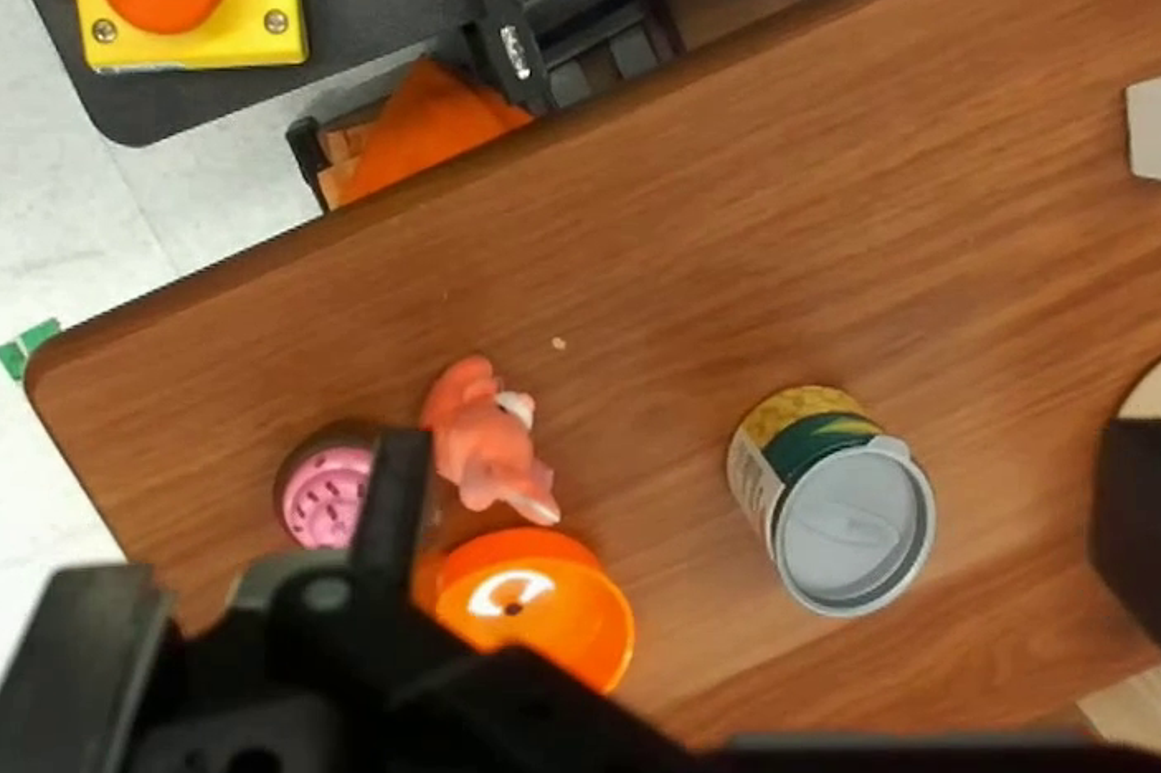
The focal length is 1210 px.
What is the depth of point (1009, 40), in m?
0.46
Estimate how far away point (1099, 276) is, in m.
0.50
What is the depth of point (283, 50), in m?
0.42
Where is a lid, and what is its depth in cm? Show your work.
Position in the image: (852, 539)
Edge pixels: (778, 569), (932, 492)
Size in the image = sqrt((932 - 778)^2 + (569 - 492)^2) = 172 px
Actual size: about 6.5 cm
Distance from the camera = focal length * actual size / size in the image = 1210 * 6.5 / 172 = 45.7 cm
